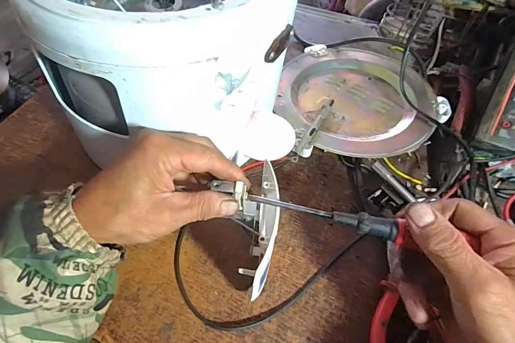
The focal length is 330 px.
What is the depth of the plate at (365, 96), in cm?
44.9
